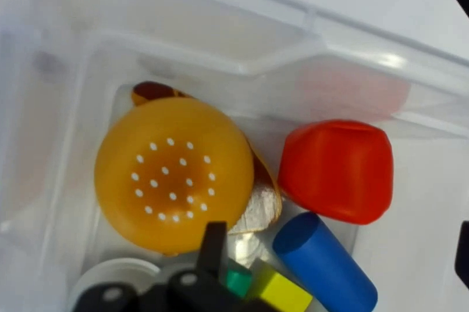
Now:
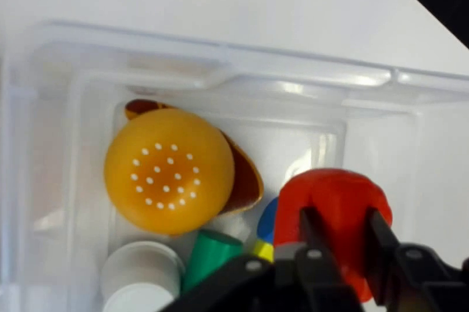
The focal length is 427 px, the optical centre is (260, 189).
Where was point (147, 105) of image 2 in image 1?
[160, 91]
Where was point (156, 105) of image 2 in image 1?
[171, 92]
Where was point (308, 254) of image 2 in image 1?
on the gripper
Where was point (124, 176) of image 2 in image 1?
[122, 174]
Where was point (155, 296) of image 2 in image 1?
out of view
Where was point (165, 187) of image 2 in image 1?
[171, 194]
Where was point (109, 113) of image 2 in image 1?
[111, 95]
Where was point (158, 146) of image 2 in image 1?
[170, 141]
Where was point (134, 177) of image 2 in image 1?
[134, 177]
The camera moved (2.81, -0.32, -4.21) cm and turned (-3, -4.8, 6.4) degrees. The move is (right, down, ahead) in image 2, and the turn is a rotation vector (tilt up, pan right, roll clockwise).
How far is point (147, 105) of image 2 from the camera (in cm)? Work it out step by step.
Match in image 1: (160, 91)
Lens distortion: small
Corrected for the turn = (160, 91) rotated by (3, 4.8, -6.4) degrees = (185, 79)
Parallax in x = 185 - 147 = 38 px
Pixels from centre = 185 - 260 = -75 px
Depth = (focal length * move right - pixels from centre * move ahead) / parallax = (427 * 2.81 - (-75) * (-4.21)) / 38 = (1199.87 - 315.75) / 38 = 884.12 / 38 = 23.3 cm
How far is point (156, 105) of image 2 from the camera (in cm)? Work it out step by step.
Match in image 1: (171, 92)
Lens distortion: small
Corrected for the turn = (171, 92) rotated by (3, 4.8, -6.4) degrees = (195, 78)
Parallax in x = 195 - 156 = 39 px
Pixels from centre = 195 - 260 = -65 px
Depth = (focal length * move right - pixels from centre * move ahead) / parallax = (427 * 2.81 - (-65) * (-4.21)) / 39 = (1199.87 - 273.65) / 39 = 926.22 / 39 = 23.7 cm
